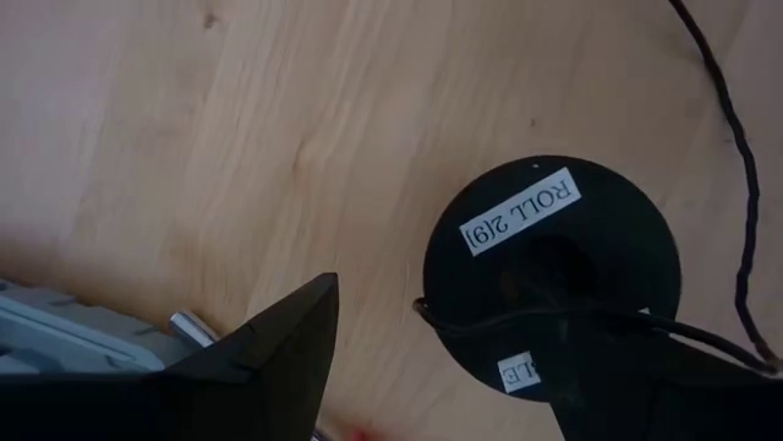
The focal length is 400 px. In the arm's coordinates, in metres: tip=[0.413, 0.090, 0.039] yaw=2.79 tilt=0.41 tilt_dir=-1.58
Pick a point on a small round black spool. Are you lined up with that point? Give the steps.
Small round black spool: at (596, 251)
Where the gripper would land: (431, 292)
Gap right in the picture ≈ 0.041 m
Gap up in the picture ≈ 0.012 m
Picture right, in the arm's axes = (cos(yaw), sin(yaw)) = (cos(2.79), sin(2.79)) = (-0.939, 0.344)
Picture up, in the arm's axes = (-sin(yaw), cos(yaw)) = (-0.344, -0.939)
Move = gap right * picture right + gap up * picture up = 0.041 * (-0.939, 0.344) + 0.012 * (-0.344, -0.939) = (-0.043, 0.003) m
New position = tip + move = (0.413, 0.090) + (-0.043, 0.003) = (0.370, 0.093) m
Length of the move = sqrt((-0.043)^2 + 0.003^2) = 0.043 m
Lined up (within 0.02 m)? 0.043 >= 0.02, so no
